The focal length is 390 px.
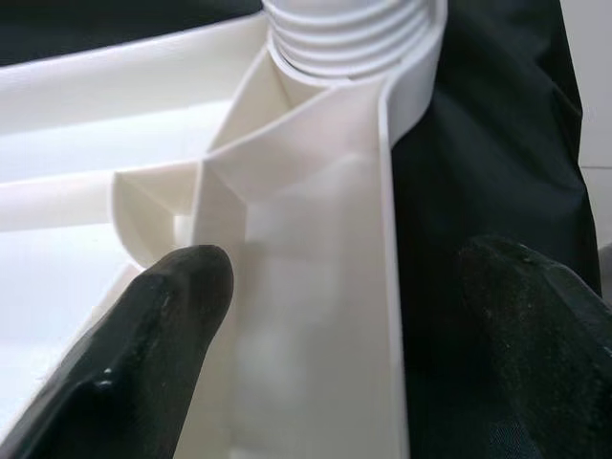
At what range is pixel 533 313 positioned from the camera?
0.07 m

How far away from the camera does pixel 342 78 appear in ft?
0.44

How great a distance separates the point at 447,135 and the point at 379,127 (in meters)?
0.03

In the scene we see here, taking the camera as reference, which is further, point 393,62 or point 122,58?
point 122,58

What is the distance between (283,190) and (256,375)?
0.224 feet

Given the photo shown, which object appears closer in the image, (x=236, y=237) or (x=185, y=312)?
(x=185, y=312)

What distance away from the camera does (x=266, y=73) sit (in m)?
0.16

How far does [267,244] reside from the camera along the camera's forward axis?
0.15 m

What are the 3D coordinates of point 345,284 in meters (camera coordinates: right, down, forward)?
(0.012, 0.019, 0.136)

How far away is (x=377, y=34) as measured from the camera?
0.394ft

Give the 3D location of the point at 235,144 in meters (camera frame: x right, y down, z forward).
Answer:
(-0.027, -0.031, 0.143)

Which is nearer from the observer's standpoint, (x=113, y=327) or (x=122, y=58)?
(x=113, y=327)

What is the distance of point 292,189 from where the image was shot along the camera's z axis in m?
0.15

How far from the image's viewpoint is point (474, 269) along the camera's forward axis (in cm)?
9.4

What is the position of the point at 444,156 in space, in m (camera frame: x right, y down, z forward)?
(0.053, -0.028, 0.154)

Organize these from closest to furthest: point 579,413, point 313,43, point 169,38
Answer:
point 579,413, point 313,43, point 169,38

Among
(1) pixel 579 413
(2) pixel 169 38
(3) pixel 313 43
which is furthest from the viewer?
(2) pixel 169 38

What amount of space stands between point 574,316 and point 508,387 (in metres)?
0.03

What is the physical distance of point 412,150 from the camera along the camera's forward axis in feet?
0.52

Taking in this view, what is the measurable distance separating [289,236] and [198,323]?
0.07 meters

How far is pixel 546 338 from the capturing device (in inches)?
2.68
